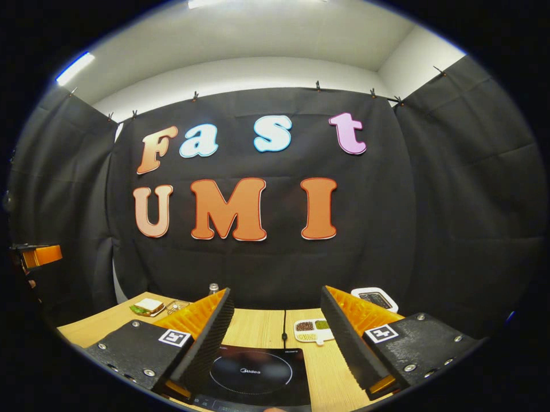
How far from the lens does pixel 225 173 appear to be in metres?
0.805

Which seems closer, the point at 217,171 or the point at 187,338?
the point at 187,338

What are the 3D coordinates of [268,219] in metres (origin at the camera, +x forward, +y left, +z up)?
(0.780, 0.026, -0.065)

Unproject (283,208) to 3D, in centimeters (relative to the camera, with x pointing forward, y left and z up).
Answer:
(78.4, -3.6, -1.0)

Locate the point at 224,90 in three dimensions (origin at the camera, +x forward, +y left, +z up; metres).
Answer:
(0.918, 0.316, 0.842)

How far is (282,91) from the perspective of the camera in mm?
865

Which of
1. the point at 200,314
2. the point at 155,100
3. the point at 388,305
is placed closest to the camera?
the point at 200,314

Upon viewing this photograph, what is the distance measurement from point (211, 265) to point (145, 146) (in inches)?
33.20

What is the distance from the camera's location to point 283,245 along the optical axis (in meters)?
0.769

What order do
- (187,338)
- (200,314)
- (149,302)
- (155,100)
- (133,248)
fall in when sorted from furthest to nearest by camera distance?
(155,100) → (133,248) → (149,302) → (200,314) → (187,338)

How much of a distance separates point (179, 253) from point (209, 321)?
82.4 cm

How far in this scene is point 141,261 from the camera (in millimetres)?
760

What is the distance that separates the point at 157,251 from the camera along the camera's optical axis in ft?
2.518

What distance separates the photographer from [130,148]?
0.792 meters

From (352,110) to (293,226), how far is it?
816mm

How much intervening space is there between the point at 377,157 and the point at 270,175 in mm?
571

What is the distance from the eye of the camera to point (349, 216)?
778 millimetres

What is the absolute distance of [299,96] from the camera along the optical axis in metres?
0.858

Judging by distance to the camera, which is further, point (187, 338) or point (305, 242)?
point (305, 242)

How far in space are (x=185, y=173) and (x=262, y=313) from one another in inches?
31.96

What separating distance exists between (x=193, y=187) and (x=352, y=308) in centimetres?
83.9

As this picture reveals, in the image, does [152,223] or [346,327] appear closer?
[346,327]

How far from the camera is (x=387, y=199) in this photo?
784 millimetres
